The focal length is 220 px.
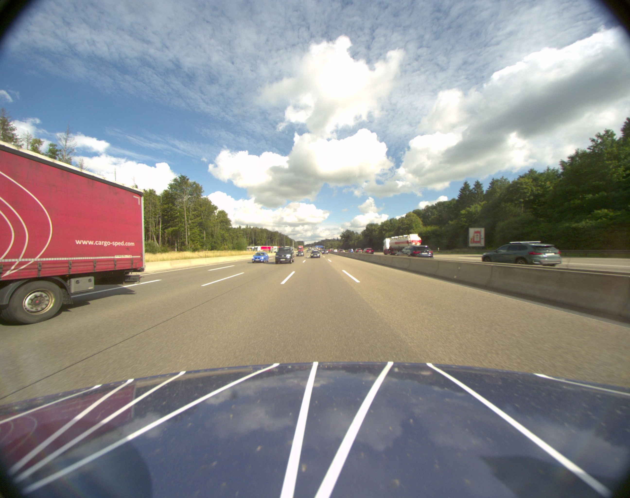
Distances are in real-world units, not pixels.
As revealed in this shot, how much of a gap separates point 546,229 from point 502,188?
92.1 feet

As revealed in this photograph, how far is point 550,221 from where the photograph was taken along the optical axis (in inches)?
1569

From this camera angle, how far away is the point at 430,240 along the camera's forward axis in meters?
67.0

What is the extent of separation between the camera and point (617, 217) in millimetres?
26600

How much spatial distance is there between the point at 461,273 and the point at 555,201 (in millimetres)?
45913

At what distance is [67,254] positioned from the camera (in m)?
5.74

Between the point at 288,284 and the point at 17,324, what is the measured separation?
8.14m

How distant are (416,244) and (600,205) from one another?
2475 centimetres

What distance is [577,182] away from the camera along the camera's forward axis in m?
34.5

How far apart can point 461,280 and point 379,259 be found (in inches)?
506

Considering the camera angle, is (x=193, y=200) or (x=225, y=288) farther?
(x=193, y=200)

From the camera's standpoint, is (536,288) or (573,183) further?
(573,183)

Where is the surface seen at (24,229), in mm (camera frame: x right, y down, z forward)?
(-6492, -482, 4932)

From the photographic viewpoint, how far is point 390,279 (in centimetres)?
1117

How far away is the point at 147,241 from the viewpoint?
850cm

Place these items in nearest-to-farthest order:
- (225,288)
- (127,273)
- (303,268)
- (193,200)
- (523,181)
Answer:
(127,273)
(225,288)
(303,268)
(523,181)
(193,200)

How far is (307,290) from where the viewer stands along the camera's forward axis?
9.17 m

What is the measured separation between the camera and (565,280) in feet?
18.5

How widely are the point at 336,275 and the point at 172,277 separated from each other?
11.4m

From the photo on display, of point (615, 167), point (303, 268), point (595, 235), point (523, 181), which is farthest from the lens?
point (523, 181)

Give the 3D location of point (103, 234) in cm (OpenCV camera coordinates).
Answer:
(-647, -51, 672)

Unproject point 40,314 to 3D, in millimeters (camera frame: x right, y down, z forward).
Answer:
(-6574, 1499, 5269)
